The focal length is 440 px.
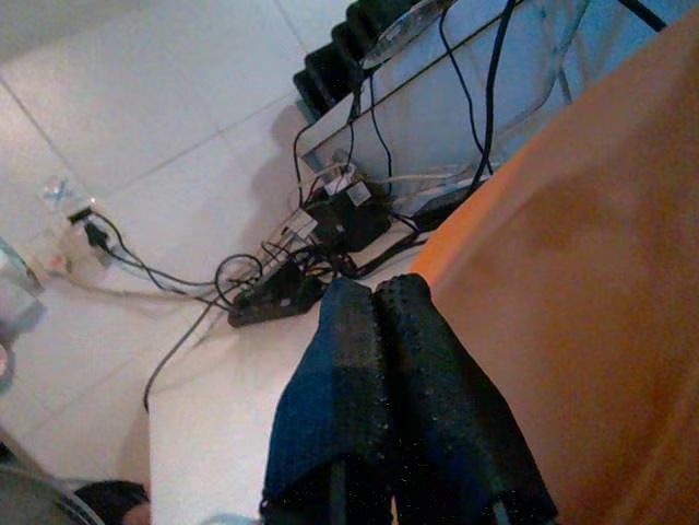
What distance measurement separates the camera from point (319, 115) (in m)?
0.845

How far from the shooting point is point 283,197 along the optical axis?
89.7 cm

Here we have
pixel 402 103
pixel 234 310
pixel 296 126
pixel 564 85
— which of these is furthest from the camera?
pixel 296 126

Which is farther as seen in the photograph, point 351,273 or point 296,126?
point 296,126

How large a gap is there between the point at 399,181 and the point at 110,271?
21.22 inches

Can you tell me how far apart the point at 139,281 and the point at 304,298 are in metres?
0.352

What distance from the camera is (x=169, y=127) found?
818 millimetres

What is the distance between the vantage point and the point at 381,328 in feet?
0.261

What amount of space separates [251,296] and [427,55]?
1.458 feet

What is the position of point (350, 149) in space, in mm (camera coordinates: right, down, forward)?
(2, -197, 812)

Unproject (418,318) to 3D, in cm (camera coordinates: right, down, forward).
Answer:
(1.2, 1.1, 7.4)

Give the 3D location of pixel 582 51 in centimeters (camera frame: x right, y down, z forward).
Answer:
(21.8, -18.8, 39.8)

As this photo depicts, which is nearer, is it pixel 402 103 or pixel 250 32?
pixel 402 103

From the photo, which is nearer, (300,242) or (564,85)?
(564,85)

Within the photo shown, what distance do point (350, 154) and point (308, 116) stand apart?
16.9 centimetres

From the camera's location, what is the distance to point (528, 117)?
1.569 feet

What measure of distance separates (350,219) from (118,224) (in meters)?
0.419

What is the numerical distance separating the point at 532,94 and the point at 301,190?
1.686 feet

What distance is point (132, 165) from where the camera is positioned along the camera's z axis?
0.789 metres

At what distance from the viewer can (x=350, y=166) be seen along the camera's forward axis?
2.622 ft

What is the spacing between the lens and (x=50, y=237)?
0.734 metres

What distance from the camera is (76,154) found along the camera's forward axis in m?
0.755

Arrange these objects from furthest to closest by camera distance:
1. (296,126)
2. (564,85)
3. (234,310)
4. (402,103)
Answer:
(296,126) → (234,310) → (402,103) → (564,85)
